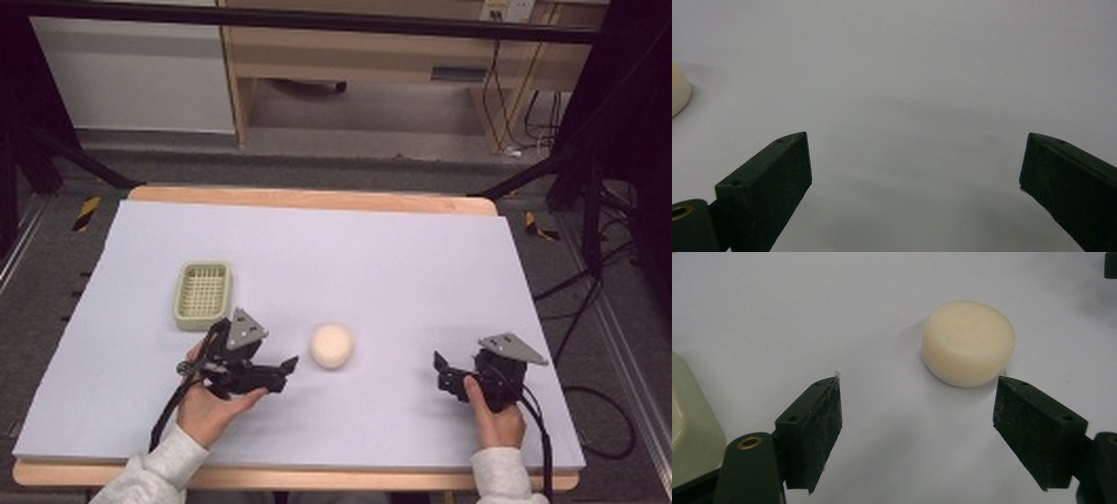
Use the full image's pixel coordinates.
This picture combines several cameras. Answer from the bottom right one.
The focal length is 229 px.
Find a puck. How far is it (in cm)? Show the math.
Position in the image: (968, 342)
Opposite edges: (922, 343), (1014, 343)
Size in pixels = 1014 − 922 = 92 px
Physical size ≈ 6.4 cm
Depth = focal length × physical size ÷ size in pixels = 229 × 6.4 ÷ 92 = 15.9 cm
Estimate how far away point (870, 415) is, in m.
0.16
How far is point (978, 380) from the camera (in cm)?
15.8
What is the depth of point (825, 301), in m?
0.23
